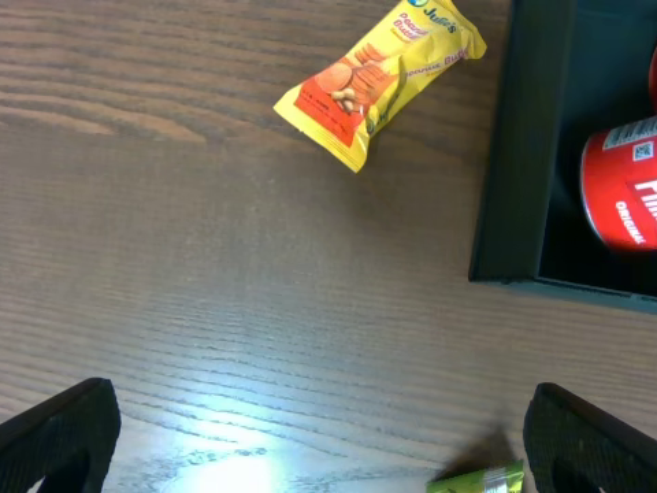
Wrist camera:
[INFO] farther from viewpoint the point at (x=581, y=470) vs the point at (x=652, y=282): point at (x=652, y=282)
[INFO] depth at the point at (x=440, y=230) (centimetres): 27
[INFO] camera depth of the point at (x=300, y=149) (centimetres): 28
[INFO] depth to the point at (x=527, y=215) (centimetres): 20
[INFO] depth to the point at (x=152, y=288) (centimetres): 27
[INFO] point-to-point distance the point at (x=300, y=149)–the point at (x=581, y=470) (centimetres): 23
